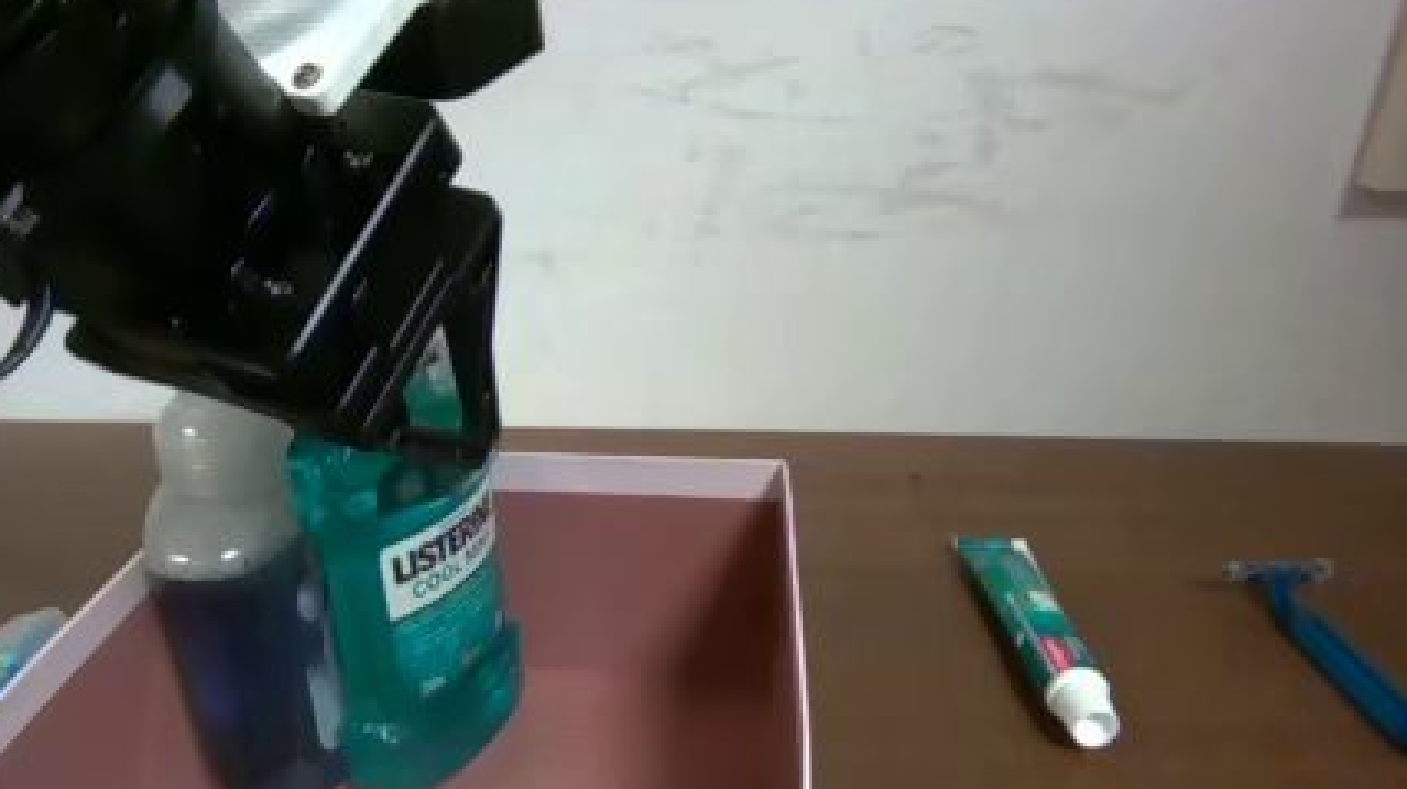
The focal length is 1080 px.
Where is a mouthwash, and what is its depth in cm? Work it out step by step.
Position in the image: (226, 549)
Opposite edges: (164, 621), (322, 584)
Apparent size = sqrt((322 - 164)^2 + (621 - 584)^2) = 162 px
Actual size ≈ 4.9 cm
Depth = focal length * actual size / apparent size = 1080 * 4.9 / 162 = 32.7 cm
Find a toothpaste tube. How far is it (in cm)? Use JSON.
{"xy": [1071, 681], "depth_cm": 38.0}
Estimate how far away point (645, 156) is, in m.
0.56
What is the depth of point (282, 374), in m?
0.21
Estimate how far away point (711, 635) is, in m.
0.40
